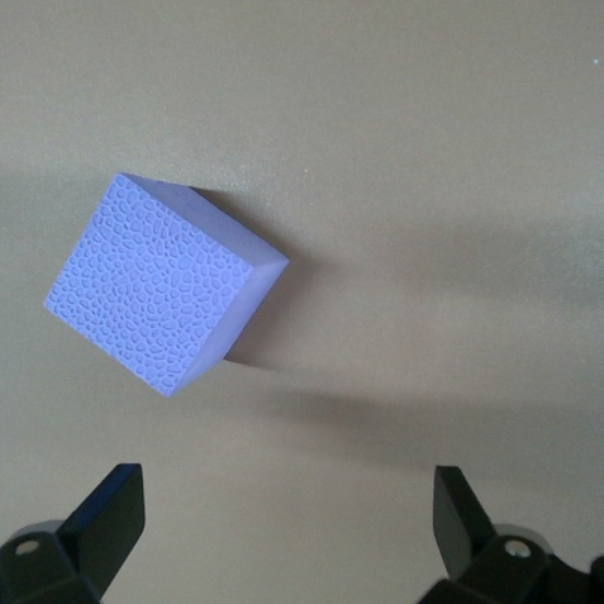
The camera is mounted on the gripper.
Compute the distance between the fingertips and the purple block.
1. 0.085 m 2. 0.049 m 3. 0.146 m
1. 0.085 m
